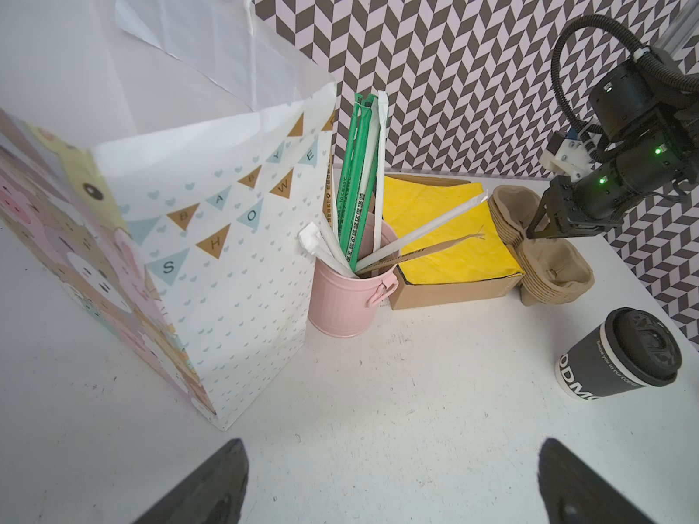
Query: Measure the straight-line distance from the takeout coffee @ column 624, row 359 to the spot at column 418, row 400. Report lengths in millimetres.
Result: 238
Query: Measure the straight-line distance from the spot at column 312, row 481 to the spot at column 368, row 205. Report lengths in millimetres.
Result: 266
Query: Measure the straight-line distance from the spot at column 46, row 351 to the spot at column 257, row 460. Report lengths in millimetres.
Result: 222
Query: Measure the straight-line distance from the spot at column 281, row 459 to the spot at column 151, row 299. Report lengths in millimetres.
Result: 212
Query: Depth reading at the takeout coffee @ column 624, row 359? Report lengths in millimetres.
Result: 287
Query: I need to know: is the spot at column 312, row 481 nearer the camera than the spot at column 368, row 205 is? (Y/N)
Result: Y
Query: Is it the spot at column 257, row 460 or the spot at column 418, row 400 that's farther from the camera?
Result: spot at column 418, row 400
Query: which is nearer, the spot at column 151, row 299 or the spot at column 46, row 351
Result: spot at column 151, row 299
